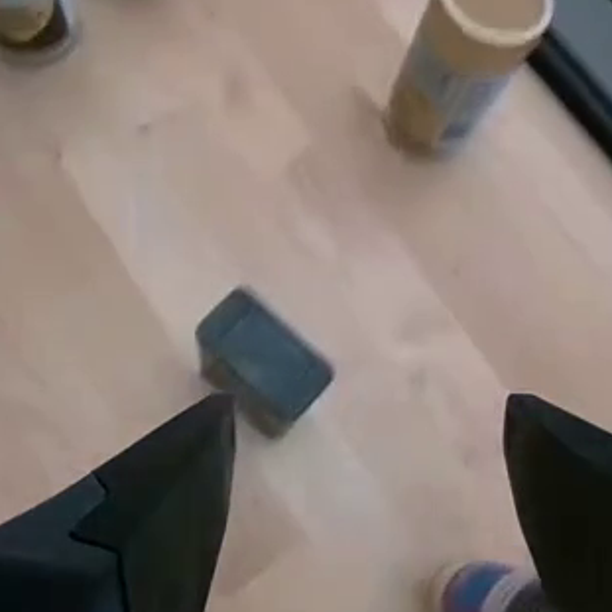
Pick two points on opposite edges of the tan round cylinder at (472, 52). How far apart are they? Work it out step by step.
True span ≈ 5.2 cm
Edge pixels: (418, 30), (513, 70)
Span in the image = √((513 − 418)² + (70 − 30)²) = 103 px
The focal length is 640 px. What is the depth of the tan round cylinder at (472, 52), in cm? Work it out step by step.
Distance from the camera = focal length × true span ÷ span in the image = 640 × 5.2 ÷ 103 = 32.3 cm
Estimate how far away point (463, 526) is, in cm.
33.6
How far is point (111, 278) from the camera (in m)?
0.35
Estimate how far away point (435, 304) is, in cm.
37.2
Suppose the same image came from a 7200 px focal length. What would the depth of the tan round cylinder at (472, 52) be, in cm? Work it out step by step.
Distance from the camera = focal length × true span ÷ span in the image = 7200 × 5.2 ÷ 103 = 363.5 cm
